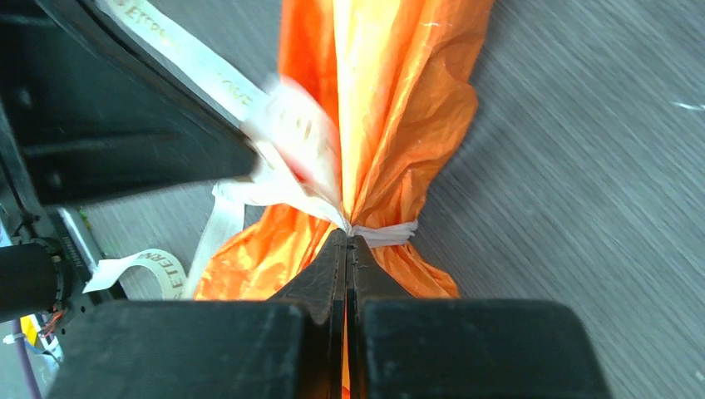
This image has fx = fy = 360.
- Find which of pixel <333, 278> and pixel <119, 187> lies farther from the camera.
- Pixel <119, 187>.
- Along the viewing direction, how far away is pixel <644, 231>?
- Approximately 0.158 meters.
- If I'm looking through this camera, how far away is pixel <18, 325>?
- Approximately 0.365 meters.
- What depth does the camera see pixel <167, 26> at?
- Approximately 0.265 meters.
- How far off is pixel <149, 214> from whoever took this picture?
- Approximately 0.287 meters.
